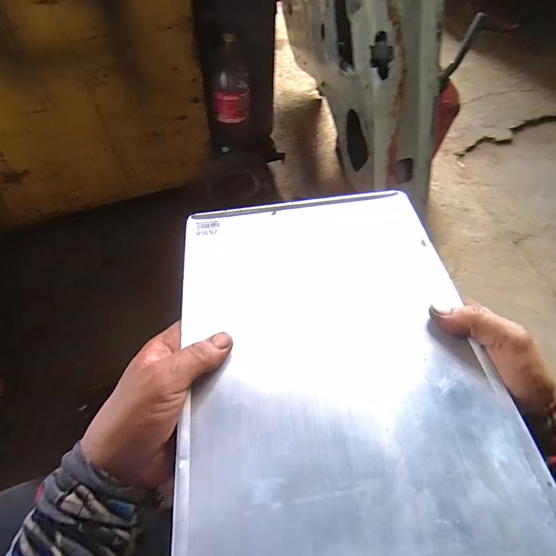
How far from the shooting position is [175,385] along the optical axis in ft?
0.754

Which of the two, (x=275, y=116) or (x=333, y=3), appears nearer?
(x=333, y=3)

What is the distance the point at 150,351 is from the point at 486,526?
9.50 inches

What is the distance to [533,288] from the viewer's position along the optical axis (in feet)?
3.436

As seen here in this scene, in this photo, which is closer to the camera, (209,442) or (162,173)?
(209,442)

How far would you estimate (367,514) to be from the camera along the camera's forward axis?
210 mm

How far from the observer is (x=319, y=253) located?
1.210 ft

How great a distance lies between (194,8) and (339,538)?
0.879 metres

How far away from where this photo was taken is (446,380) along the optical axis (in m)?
0.257

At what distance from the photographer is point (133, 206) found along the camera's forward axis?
101.3 cm

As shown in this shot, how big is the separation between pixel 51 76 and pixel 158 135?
23.6cm

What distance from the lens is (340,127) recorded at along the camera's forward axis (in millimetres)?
1022

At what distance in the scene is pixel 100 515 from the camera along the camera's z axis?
0.692 ft

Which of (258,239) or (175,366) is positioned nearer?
(175,366)

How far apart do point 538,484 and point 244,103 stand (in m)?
0.945

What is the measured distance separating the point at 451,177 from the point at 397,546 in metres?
1.357

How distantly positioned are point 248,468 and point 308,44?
1.218 metres

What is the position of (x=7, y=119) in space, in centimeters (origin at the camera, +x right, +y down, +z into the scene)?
(-54.2, -31.8, 70.2)

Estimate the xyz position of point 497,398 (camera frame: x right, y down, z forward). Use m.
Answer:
(0.156, 0.086, 0.249)

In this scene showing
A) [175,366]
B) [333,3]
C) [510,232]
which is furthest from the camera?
[510,232]

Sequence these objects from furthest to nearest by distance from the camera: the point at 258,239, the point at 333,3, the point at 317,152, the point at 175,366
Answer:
the point at 317,152 → the point at 333,3 → the point at 258,239 → the point at 175,366

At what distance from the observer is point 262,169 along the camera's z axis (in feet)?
3.459

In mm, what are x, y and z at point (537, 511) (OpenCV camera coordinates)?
(155, 139, 209)
